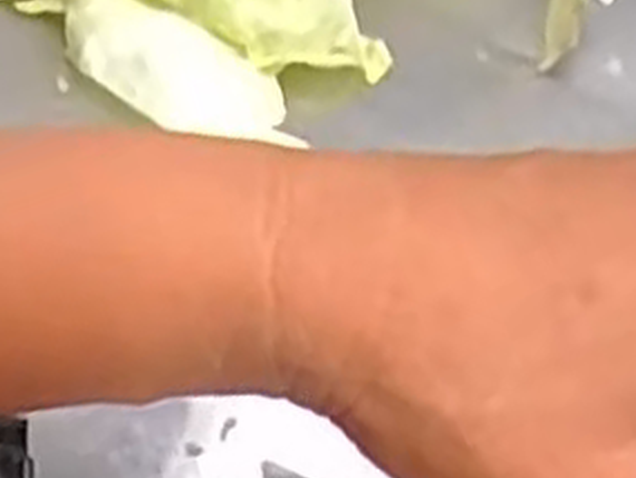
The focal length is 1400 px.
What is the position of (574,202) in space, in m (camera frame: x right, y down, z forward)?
(0.045, -0.007, 0.255)

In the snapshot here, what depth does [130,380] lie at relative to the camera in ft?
0.853

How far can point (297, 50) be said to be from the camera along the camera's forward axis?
0.463 metres

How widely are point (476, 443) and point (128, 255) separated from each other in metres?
0.068

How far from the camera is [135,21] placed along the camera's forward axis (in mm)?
459

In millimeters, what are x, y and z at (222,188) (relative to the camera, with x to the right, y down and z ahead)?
(-18, -9, 258)

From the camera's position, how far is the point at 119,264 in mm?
253

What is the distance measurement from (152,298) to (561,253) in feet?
0.234

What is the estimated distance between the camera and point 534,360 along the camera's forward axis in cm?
24.3

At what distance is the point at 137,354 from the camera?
0.842 feet

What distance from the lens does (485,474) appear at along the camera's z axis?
0.246 meters

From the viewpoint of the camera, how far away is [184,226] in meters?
0.253

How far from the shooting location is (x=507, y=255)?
0.249 metres

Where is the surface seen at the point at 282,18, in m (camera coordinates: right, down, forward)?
(-0.012, -0.073, 0.465)
